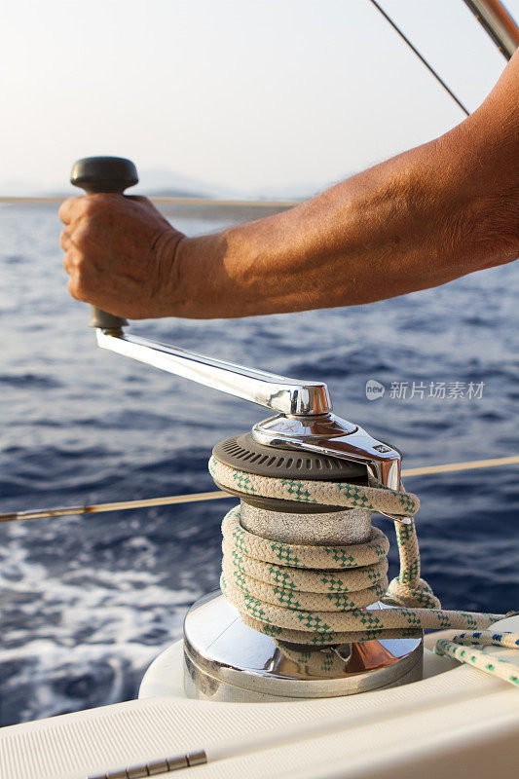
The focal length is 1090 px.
**Question:** In the real world, how wide is the winch at pixel 281,527?
**Answer:** About 7.0 in

**Question:** What length does the chrome winch handle at pixel 243,382 have?
**Answer:** About 12.5 in

**Question:** What's the real length of the winch at pixel 281,527, longest dimension?
**Answer:** About 16.3 in

**Question:** Estimate the actual length of the chrome base of winch at pixel 278,670.
**Answer:** About 6.7 in

